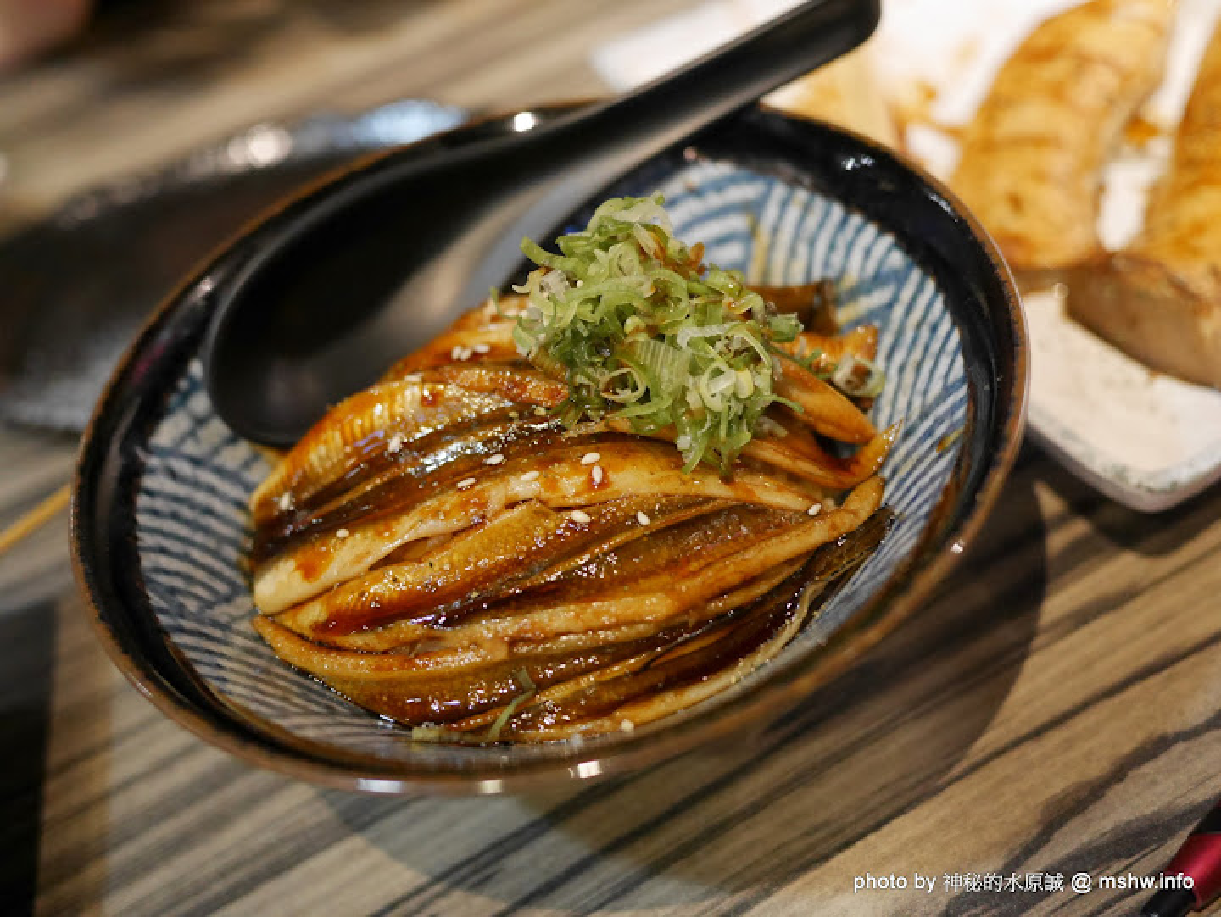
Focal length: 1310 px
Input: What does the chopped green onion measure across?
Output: 0.049 m
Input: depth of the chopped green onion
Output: 0.218 m
